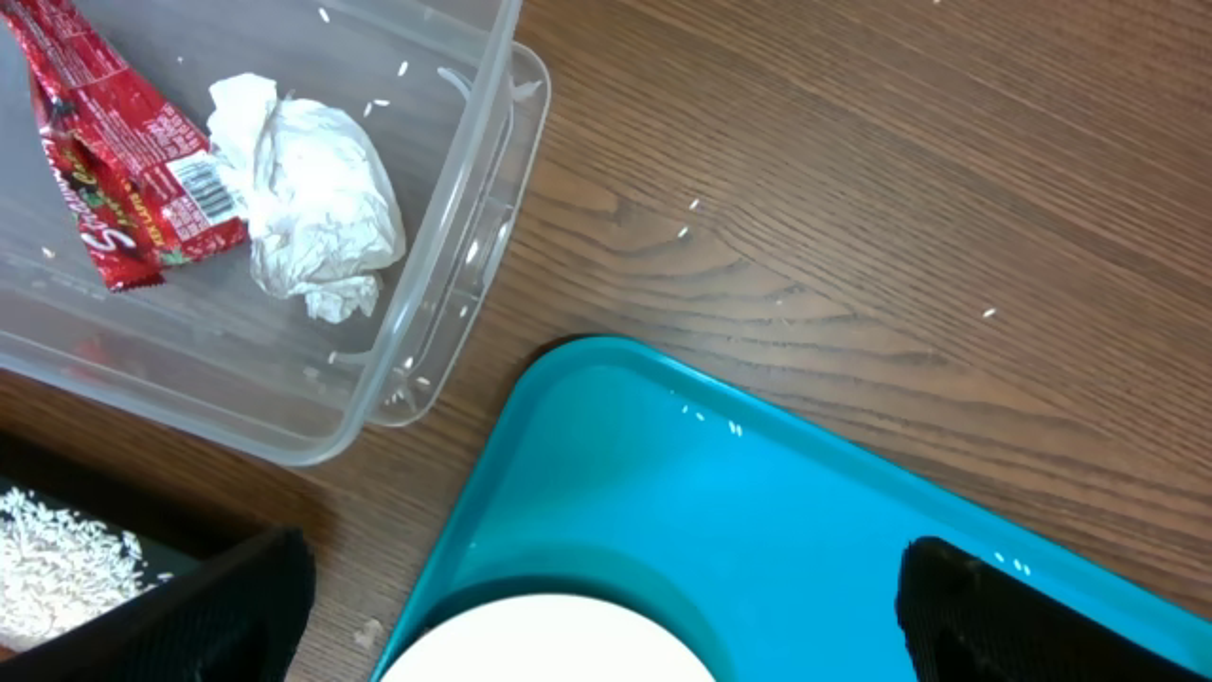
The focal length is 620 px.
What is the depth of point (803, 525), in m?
0.310
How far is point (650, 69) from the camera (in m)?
0.302
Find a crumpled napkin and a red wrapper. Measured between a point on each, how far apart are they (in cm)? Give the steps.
Crumpled napkin: at (313, 180), depth ~ 25.3 cm
Red wrapper: at (114, 160), depth ~ 23.4 cm
Gap in the image plane ~ 6.8 cm
Depth gap = 25.3 - 23.4 = 1.9 cm
Total distance = sqrt(gap in the image plane**2 + depth gap**2) = sqrt(6.8**2 + 1.9**2) = 7.1 cm
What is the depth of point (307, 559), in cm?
9.6
